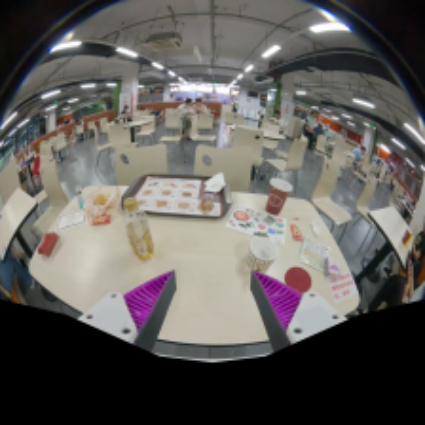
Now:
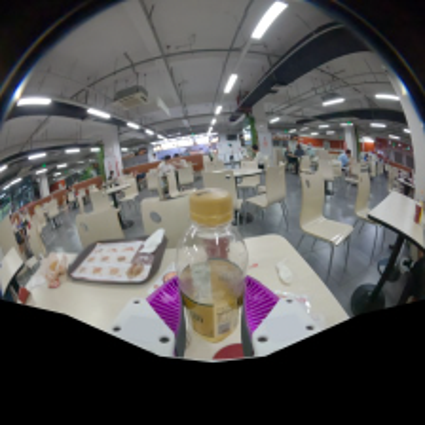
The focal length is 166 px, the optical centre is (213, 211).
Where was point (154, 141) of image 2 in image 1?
[173, 82]
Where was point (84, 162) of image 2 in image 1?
[96, 96]
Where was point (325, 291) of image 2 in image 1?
[337, 248]
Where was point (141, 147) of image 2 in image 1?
[158, 85]
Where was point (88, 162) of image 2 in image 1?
[100, 96]
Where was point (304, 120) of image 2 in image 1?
[329, 103]
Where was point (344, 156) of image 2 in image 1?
[358, 151]
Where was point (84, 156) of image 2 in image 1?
[97, 90]
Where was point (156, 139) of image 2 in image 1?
[176, 81]
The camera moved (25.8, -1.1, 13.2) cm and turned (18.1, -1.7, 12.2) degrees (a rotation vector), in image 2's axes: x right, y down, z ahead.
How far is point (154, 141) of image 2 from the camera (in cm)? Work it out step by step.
Match in image 1: (173, 82)
Lens distortion: too large to triangulate
Estimated depth ~ 704.2 cm
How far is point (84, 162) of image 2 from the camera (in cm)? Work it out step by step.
Match in image 1: (96, 96)
Lens distortion: too large to triangulate
Estimated depth ~ 603.1 cm
